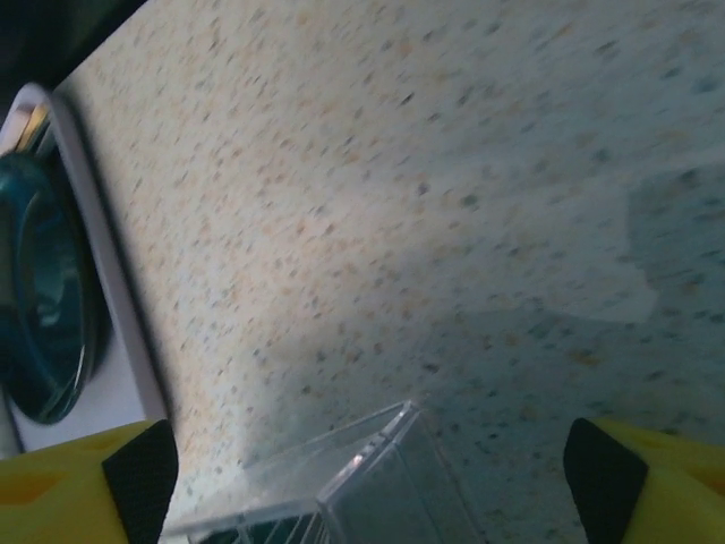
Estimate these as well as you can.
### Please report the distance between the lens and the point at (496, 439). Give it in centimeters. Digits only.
11.7

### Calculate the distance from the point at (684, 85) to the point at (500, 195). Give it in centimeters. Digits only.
4.2

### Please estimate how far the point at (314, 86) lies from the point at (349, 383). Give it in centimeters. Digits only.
9.6

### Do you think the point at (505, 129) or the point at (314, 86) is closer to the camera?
point at (505, 129)

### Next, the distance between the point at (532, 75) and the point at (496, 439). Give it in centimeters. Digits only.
9.1

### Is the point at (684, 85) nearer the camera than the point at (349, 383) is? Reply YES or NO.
YES

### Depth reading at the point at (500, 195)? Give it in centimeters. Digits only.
11.1

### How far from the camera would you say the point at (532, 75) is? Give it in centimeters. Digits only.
10.4

